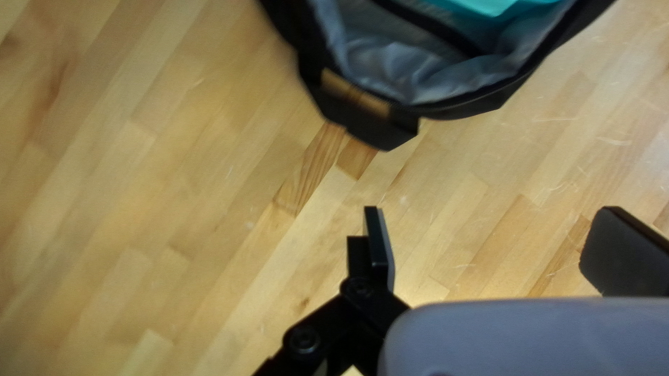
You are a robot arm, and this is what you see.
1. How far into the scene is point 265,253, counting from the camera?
Its depth is about 0.343 m.
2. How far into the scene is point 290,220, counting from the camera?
Its depth is about 0.343 m.
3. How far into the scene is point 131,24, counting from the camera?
Its depth is about 0.312 m.
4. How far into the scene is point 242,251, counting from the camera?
Its depth is about 0.341 m.
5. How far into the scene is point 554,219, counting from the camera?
Its depth is about 0.372 m.
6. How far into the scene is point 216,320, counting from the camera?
Its depth is about 0.345 m.
